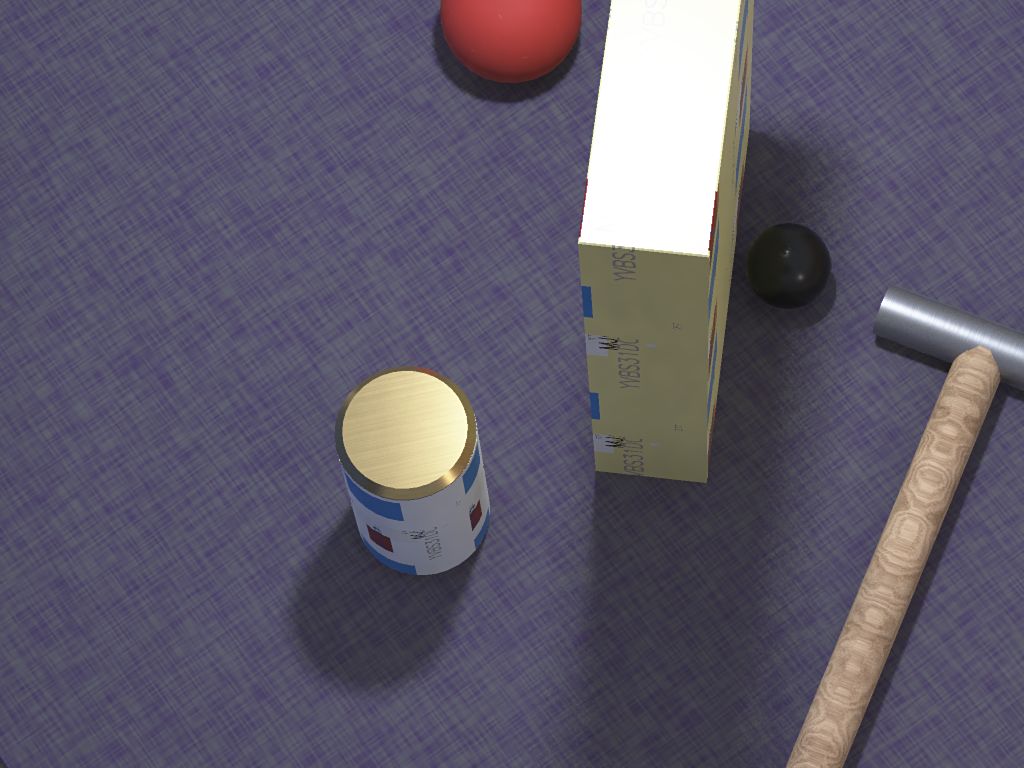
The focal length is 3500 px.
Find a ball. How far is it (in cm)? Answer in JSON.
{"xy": [788, 266], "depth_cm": 172.4}
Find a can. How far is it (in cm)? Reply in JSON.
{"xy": [413, 469], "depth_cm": 161.0}
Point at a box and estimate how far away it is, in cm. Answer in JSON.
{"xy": [663, 229], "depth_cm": 146.7}
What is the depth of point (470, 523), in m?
1.679
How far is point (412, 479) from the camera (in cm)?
160.8
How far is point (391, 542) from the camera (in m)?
1.674
